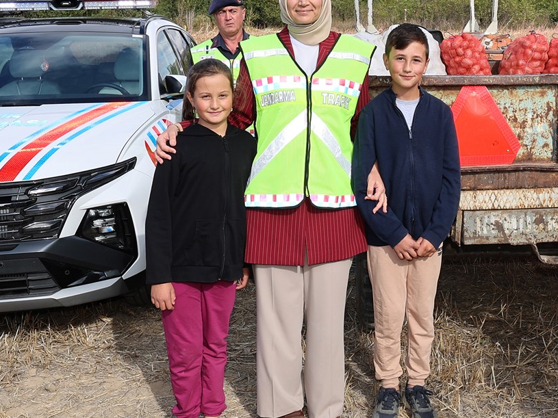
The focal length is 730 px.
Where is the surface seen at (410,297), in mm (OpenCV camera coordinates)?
(545, 369, 3040)

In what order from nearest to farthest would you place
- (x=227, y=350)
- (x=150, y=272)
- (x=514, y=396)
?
1. (x=150, y=272)
2. (x=514, y=396)
3. (x=227, y=350)

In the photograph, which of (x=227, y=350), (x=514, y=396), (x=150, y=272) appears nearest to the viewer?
(x=150, y=272)

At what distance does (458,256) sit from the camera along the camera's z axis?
348cm

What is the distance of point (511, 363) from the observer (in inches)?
143

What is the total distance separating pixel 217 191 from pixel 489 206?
1.23m

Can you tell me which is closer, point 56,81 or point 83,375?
point 83,375

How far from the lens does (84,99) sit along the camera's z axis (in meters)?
4.38

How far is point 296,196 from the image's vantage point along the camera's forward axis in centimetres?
275

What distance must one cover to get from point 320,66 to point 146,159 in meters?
1.43

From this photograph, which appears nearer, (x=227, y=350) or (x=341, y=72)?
(x=341, y=72)

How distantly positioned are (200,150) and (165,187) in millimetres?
191

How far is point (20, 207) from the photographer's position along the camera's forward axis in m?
3.47

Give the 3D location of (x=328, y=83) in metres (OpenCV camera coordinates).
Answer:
(0.19, -0.47, 2.75)

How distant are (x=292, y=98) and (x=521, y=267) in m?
3.11

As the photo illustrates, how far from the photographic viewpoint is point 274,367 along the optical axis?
2.97 meters

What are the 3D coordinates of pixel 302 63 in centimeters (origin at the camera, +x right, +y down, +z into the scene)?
(9, -55, 277)

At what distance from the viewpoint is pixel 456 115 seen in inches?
124

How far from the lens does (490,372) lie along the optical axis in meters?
3.55

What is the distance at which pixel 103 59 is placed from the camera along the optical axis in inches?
187

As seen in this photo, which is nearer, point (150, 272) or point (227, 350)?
point (150, 272)

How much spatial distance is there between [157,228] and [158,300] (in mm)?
270

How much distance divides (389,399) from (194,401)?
0.82 m
